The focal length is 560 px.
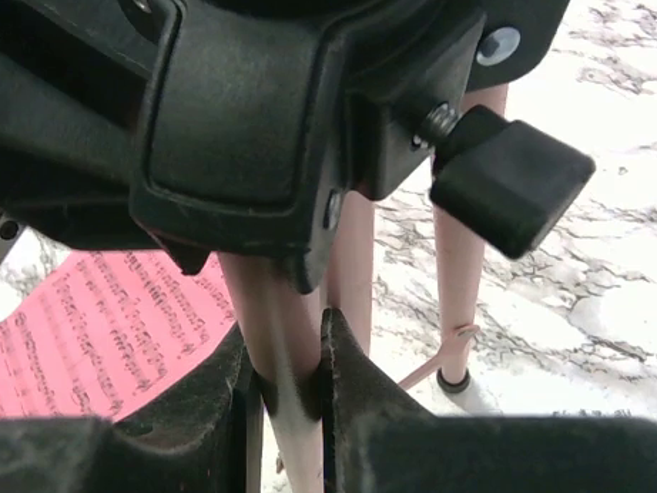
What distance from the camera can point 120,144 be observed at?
4.68 inches

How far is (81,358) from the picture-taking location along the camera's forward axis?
0.44 m

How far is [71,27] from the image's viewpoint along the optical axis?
0.384 feet

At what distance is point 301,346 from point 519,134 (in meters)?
0.05

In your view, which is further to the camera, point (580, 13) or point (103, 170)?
point (580, 13)

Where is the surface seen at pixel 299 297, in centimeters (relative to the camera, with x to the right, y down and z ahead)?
(-0.4, 0.8, 8.5)

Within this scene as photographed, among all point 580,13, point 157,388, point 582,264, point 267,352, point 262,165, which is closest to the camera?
point 262,165

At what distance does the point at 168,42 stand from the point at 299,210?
0.03m

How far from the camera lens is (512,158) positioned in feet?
0.27

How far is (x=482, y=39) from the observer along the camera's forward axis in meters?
0.09

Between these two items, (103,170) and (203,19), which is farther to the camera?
(103,170)

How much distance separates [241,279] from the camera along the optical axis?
0.08 metres

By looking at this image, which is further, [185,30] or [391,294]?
[391,294]

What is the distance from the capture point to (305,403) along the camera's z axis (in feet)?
0.37

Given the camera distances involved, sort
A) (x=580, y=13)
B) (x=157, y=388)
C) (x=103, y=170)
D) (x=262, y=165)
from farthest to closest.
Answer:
(x=580, y=13), (x=157, y=388), (x=103, y=170), (x=262, y=165)

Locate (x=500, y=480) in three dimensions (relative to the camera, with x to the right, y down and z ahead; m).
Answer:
(0.010, 0.013, 0.031)

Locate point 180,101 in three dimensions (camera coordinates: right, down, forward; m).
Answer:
(-0.017, -0.017, 0.064)

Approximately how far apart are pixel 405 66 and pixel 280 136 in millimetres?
20

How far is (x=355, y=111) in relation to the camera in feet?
0.23

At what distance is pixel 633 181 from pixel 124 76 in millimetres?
356

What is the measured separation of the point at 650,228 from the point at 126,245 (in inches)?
13.09

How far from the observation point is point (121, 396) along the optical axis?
1.355ft

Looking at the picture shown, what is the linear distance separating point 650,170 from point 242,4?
0.39 metres
